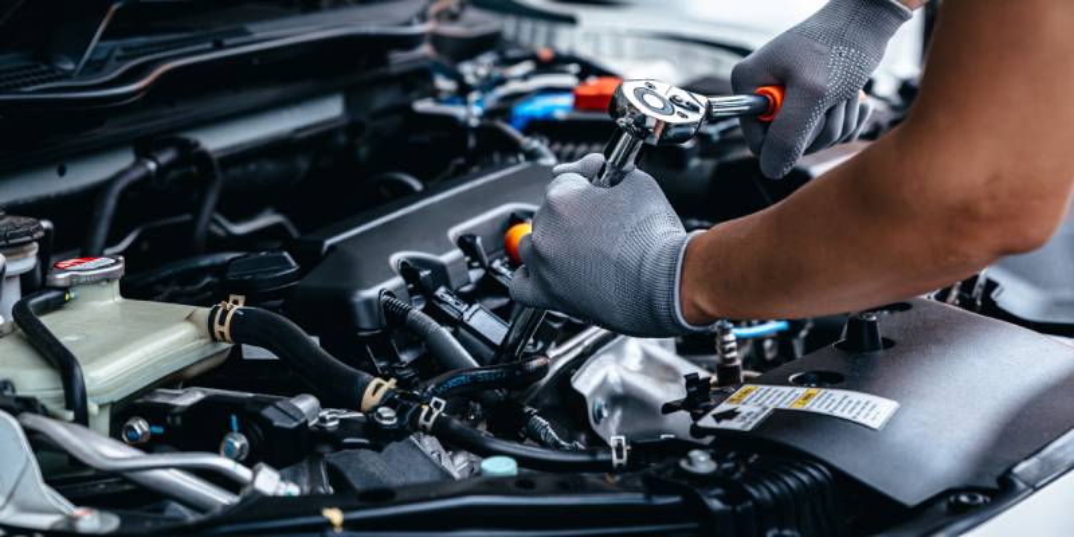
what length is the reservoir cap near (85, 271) I'd put the reservoir cap near (85, 271) at 0.2 feet.
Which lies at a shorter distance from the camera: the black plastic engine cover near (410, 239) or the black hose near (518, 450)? The black hose is in front.
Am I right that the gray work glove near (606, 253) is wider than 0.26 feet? Yes
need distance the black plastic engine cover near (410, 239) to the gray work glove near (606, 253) About 0.9 feet apart.
